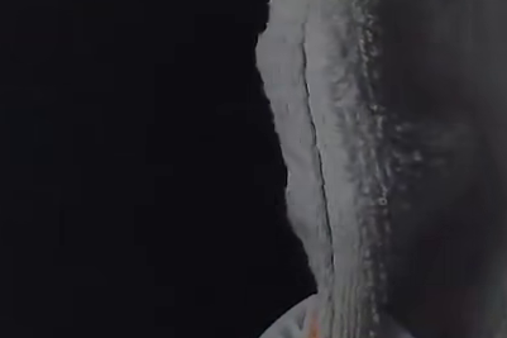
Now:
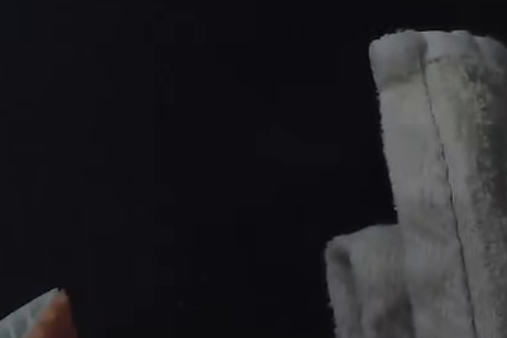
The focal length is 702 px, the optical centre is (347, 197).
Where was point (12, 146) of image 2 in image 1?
out of view
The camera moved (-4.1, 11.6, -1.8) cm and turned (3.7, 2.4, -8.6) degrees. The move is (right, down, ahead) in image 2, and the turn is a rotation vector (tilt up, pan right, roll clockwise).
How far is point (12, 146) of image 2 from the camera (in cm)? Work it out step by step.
Same point in image 1: out of view, so can't triangulate
Depth by eye ≈ 15.4 cm
